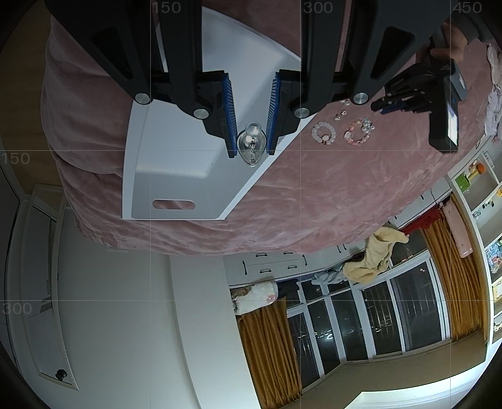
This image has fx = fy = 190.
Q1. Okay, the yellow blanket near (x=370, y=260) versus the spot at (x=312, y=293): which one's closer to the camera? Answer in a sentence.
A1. Pretty sure it's the yellow blanket near (x=370, y=260).

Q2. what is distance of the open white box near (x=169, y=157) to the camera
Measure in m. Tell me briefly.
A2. Somewhere near 0.31 m.

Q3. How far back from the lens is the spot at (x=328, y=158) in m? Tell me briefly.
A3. Depth: 0.43 m.

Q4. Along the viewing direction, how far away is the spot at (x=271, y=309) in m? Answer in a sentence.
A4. That's 2.01 m.

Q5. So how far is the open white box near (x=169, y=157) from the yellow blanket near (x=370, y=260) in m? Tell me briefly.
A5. ~2.19 m

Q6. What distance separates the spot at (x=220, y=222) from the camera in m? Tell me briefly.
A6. Depth: 0.54 m.

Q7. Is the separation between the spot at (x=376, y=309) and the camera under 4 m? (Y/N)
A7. Y

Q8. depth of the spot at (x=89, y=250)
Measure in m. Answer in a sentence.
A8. The depth is 0.93 m.

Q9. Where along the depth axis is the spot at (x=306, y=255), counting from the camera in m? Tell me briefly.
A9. Depth: 2.12 m.

